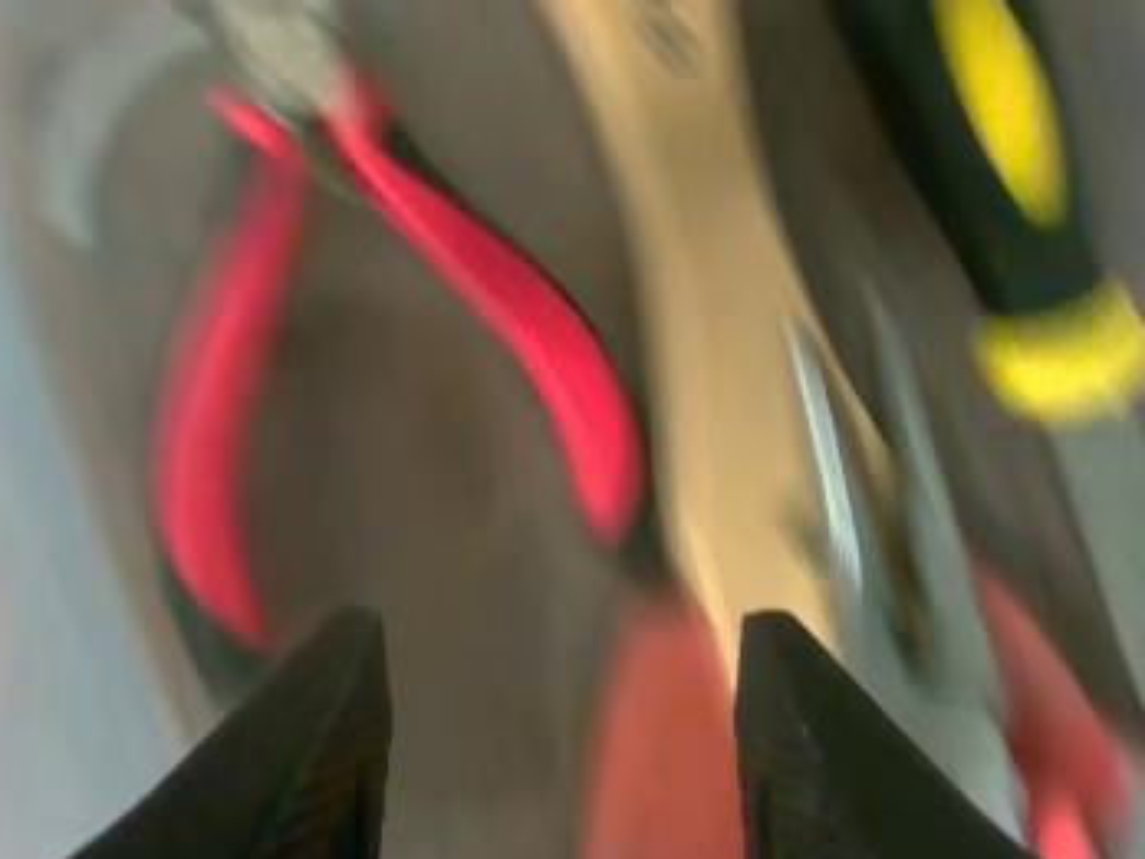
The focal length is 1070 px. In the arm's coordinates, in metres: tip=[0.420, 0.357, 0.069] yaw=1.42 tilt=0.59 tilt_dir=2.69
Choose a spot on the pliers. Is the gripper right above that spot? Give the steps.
Pliers: at (307, 110)
Where the gripper would land: (466, 559)
Gap right in the image ≈ -0.027 m
Gap up in the image ≈ 0.070 m
Image right, in the arm's axes = (cos(yaw), sin(yaw)) = (cos(1.42), sin(1.42)) = (0.150, 0.989)
Image up, in the arm's axes = (-sin(yaw), cos(yaw)) = (-0.989, 0.150)
Move = gap right * image right + gap up * image up = -0.027 * (0.150, 0.989) + 0.070 * (-0.989, 0.150) = (-0.073, -0.016) m
Goal = tip + move = (0.420, 0.357) + (-0.073, -0.016) = (0.347, 0.341) m
Length of the move = sqrt((-0.073)^2 + (-0.016)^2) = 0.075 m
Lined up (within 0.02 m)? 0.075 >= 0.02, so no
